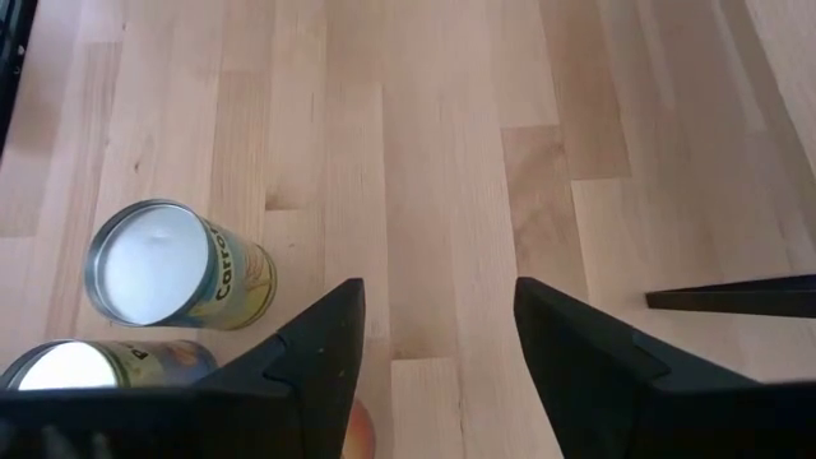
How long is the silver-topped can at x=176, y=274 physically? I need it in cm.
11.2

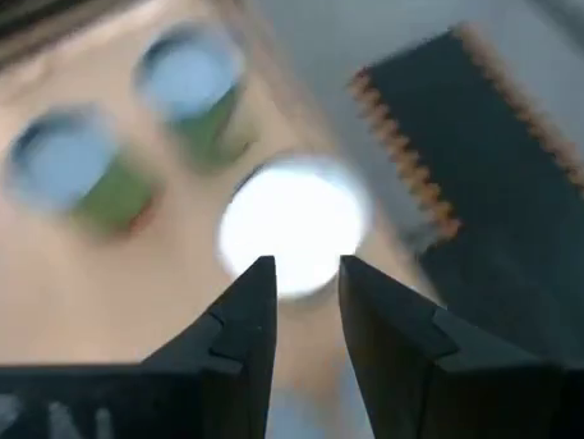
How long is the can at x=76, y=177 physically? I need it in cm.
8.4

